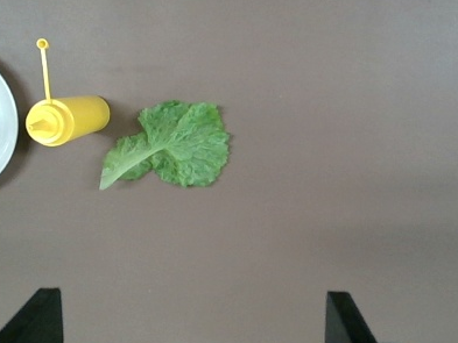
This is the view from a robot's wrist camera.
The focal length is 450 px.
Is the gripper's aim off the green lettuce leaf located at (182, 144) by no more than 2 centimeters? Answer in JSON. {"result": false}
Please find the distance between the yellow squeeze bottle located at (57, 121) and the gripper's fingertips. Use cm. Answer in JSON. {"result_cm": 32.1}
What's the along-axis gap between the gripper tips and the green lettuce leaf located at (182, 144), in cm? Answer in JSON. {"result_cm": 40.9}
